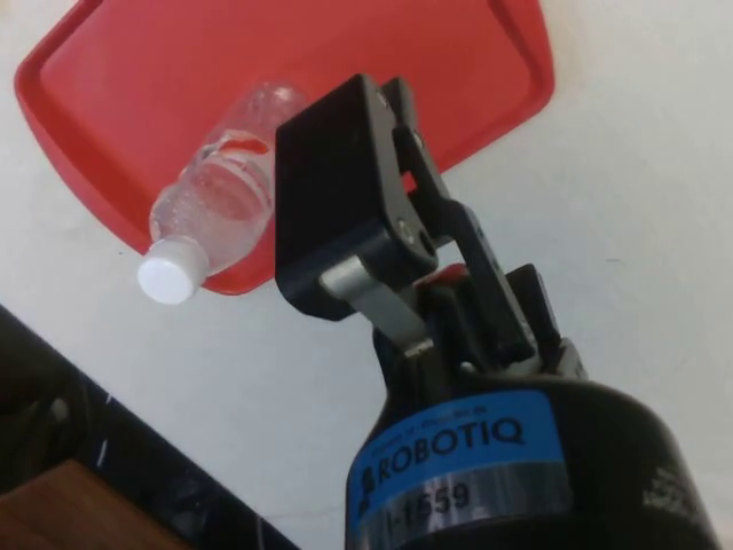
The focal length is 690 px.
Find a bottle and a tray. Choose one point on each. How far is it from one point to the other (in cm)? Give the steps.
Bottle: at (223, 195), depth ≈ 39.6 cm
Tray: at (139, 69), depth ≈ 54.3 cm
Gap in the image plane ≈ 15.0 cm
Depth gap = 54.3 - 39.6 = 14.7 cm
Distance = √(gap in the image plane² + depth gap²) = √(15.0² + 14.7²) = 21.0 cm
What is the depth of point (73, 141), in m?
0.576
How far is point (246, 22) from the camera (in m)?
0.509
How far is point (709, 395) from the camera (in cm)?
65.6
